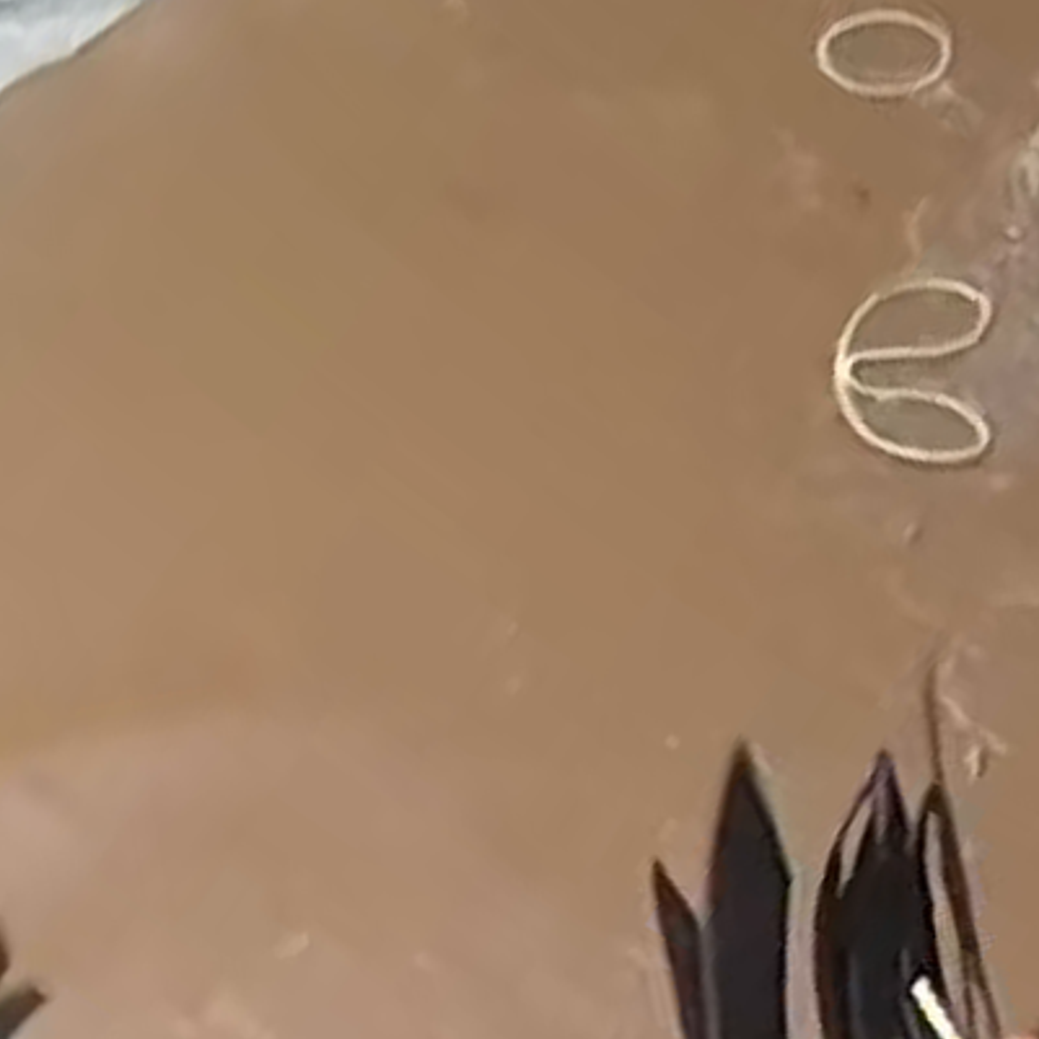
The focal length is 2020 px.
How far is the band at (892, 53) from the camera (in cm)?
63.3
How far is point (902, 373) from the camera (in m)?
0.553
